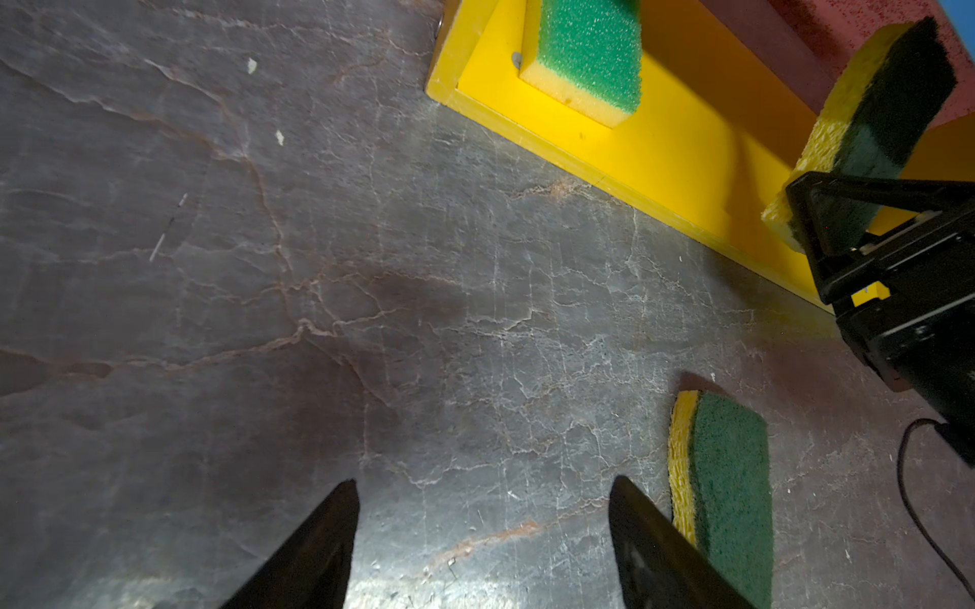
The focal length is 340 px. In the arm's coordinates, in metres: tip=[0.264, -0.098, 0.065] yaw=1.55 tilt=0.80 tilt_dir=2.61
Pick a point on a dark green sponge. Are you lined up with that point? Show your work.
Dark green sponge: pixel (886, 105)
Spot straight below the gripper: (423, 456)
Gap right in the image ≈ 0.231 m
Gap up in the image ≈ 0.170 m
Image right, in the arm's axes = (cos(yaw), sin(yaw)) = (cos(1.55), sin(1.55)) = (0.021, 1.000)
Image up, in the arm's axes = (-sin(yaw), cos(yaw)) = (-1.000, 0.021)
Move = gap right * image right + gap up * image up = 0.231 * (0.021, 1.000) + 0.170 * (-1.000, 0.021) = (-0.165, 0.235) m
Goal = tip + move = (0.264, -0.098) + (-0.165, 0.235) = (0.099, 0.137) m
Length of the move = sqrt((-0.165)^2 + 0.235^2) = 0.287 m
Lined up (within 0.02 m)? 0.287 >= 0.02, so no
